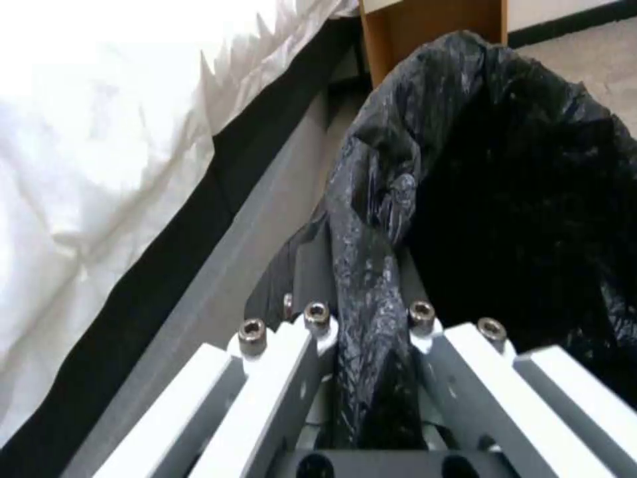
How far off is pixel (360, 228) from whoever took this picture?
110 millimeters.

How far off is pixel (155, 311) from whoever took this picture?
434 millimeters.

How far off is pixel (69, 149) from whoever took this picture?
309 millimeters.

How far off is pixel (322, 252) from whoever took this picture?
116 millimeters.

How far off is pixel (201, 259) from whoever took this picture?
510 millimeters.

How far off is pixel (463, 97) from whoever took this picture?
152 millimeters.

